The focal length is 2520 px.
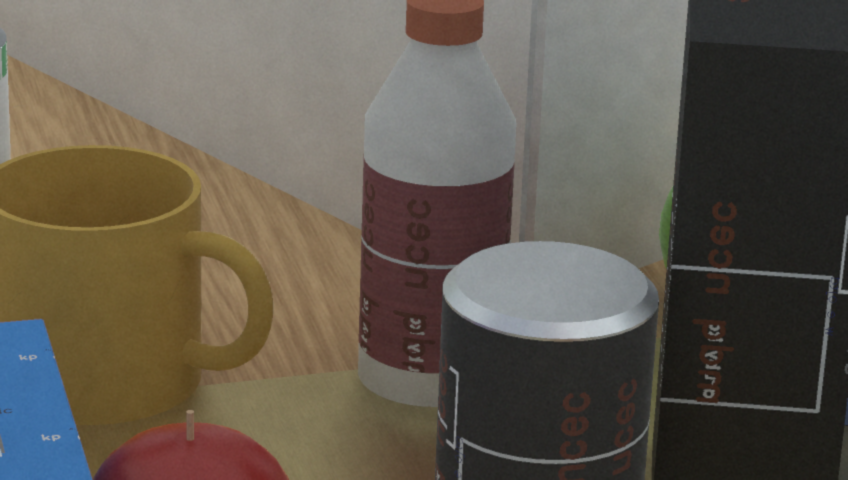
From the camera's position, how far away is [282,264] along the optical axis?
3.729ft

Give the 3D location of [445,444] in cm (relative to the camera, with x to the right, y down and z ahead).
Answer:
(0.7, 7.1, 87.1)

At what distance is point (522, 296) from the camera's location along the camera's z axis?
84.9cm

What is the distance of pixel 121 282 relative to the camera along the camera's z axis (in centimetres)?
96.5

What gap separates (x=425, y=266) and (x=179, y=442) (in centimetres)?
18.1

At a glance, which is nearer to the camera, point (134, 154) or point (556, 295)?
point (556, 295)

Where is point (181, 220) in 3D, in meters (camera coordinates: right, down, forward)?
(-0.094, -0.008, 0.975)

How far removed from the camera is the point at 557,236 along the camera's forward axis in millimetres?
1100

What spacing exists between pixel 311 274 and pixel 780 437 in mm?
290

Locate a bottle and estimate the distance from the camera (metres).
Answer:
(428, 192), 0.973 metres

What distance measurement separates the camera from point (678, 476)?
36.09 inches

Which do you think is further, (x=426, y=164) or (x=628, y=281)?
(x=426, y=164)

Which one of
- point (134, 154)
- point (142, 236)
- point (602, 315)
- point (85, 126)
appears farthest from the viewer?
point (85, 126)

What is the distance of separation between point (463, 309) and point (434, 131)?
0.137 meters

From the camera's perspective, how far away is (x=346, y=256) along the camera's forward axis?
45.15 inches

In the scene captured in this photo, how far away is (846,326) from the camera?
88.6 cm

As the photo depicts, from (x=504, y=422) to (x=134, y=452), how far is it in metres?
0.124

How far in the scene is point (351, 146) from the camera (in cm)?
116.5
